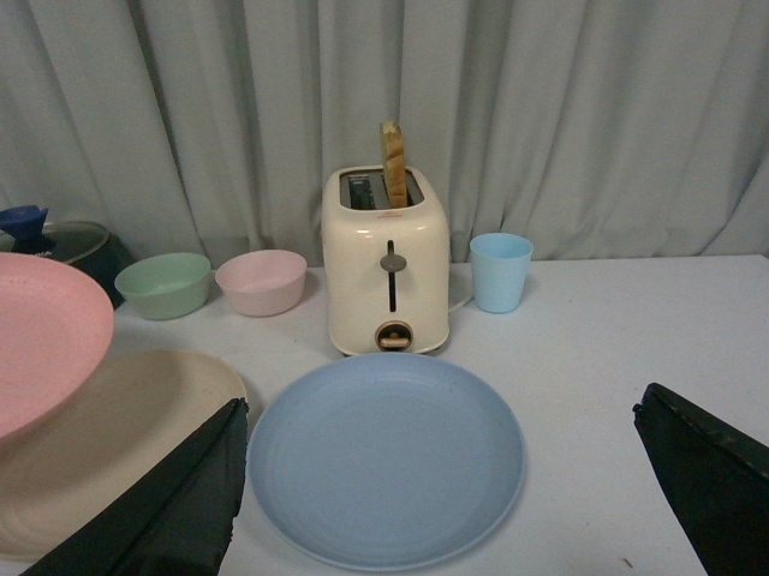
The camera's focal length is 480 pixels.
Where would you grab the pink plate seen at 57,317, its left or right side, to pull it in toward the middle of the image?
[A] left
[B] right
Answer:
[B]
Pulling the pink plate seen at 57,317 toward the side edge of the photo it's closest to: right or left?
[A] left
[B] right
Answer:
[A]
